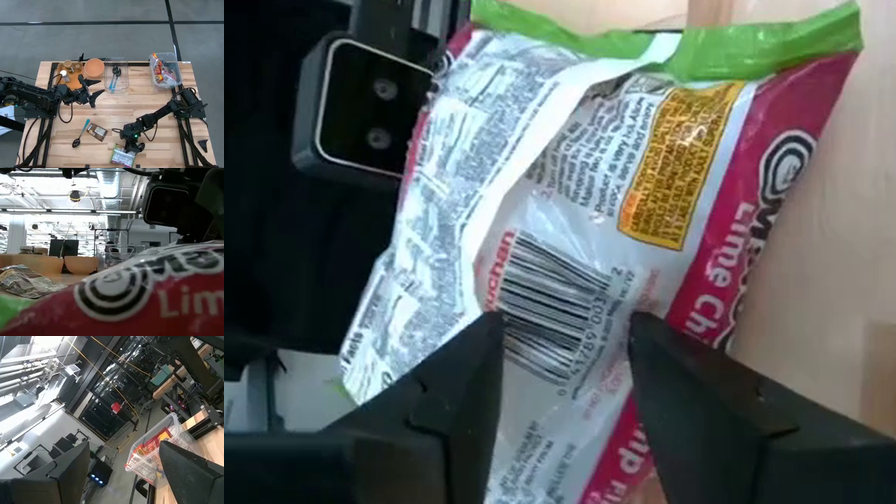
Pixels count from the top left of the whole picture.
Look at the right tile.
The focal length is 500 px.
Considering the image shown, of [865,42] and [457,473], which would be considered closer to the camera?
[457,473]

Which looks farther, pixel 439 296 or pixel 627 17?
pixel 627 17

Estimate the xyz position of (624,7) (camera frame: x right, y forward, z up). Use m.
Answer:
(0.018, 0.145, 0.070)

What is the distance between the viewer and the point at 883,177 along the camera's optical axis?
98 mm

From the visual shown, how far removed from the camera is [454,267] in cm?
10.6

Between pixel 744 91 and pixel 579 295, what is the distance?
4.6 centimetres

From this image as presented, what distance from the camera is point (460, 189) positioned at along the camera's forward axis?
110 mm

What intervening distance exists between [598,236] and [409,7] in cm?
15.3

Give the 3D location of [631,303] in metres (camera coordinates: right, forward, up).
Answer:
(0.013, 0.092, -0.009)

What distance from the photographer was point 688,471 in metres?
0.08

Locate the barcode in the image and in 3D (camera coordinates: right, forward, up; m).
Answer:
[558, 329], at (-0.001, 0.095, -0.014)

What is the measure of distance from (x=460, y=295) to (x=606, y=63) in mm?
58

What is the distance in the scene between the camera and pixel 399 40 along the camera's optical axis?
0.609 ft

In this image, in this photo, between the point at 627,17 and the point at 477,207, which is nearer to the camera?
the point at 477,207

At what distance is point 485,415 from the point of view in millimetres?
82

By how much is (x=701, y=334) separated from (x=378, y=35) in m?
0.16

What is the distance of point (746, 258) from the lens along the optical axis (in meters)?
0.09

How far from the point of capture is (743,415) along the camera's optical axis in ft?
0.21
